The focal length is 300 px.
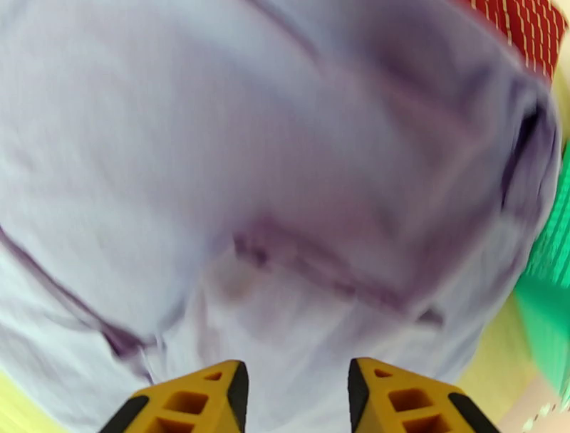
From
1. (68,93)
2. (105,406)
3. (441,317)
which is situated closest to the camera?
(68,93)

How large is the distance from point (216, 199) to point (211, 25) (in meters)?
0.072

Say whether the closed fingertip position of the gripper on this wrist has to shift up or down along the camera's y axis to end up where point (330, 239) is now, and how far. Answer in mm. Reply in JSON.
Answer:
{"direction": "up", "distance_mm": 42}

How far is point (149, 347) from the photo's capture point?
0.120m

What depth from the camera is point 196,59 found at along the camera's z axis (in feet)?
0.323

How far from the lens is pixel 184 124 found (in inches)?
4.10

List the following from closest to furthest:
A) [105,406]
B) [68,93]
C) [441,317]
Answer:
[68,93] < [105,406] < [441,317]

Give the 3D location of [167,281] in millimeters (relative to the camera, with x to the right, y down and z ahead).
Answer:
(-52, 24, 116)

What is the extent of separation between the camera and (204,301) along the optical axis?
0.404ft

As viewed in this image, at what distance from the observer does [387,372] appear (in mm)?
76

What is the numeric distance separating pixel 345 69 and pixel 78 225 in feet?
0.433

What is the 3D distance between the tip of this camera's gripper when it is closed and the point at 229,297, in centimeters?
5.0

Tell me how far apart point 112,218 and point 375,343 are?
0.494 feet

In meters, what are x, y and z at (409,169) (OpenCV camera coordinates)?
(0.057, -0.027, 0.139)

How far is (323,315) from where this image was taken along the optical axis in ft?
0.470

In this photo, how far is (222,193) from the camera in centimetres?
11.5

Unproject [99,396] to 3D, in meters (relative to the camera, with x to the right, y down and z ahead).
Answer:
(-0.108, 0.096, 0.116)

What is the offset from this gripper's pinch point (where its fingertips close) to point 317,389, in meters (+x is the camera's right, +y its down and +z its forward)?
(0.012, 0.047, 0.066)

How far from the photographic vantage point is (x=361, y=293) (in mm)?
147

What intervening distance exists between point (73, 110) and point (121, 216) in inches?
1.96

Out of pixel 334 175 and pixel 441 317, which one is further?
pixel 441 317

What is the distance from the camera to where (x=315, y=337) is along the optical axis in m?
0.145

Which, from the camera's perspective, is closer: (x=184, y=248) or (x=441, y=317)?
(x=184, y=248)

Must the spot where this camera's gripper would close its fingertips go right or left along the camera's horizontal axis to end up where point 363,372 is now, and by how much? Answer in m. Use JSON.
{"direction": "right", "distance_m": 0.018}

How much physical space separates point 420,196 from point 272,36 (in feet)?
0.342

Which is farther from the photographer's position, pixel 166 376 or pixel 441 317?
pixel 441 317

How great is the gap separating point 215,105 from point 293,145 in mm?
36
